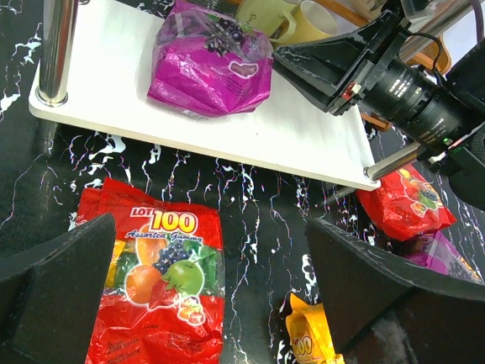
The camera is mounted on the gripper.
Was the camera aimed too far right to have the red candy bag at (405, 208) centred?
Answer:
no
Is the red candy bag at (405, 208) lost if only the left half of the frame is kept?
Answer:
yes
